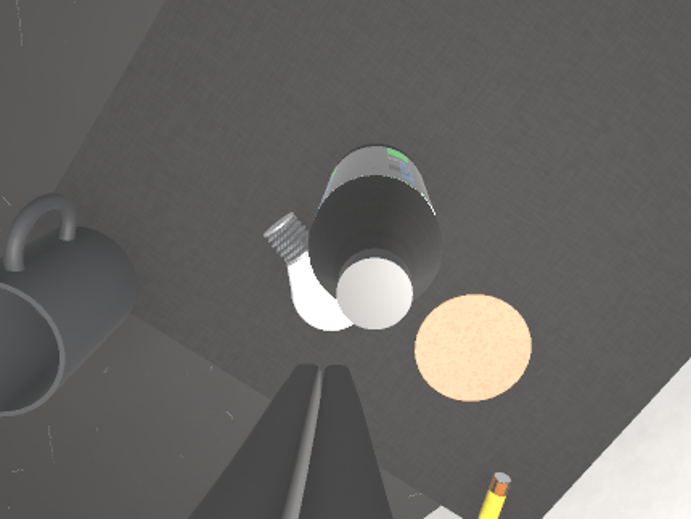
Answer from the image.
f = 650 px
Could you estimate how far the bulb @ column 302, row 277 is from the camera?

about 427 mm

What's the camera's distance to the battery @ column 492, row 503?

about 509 mm

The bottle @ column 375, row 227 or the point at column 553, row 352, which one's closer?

the bottle @ column 375, row 227

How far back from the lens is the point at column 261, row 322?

about 487 mm

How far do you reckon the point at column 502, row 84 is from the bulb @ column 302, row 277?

about 183 mm

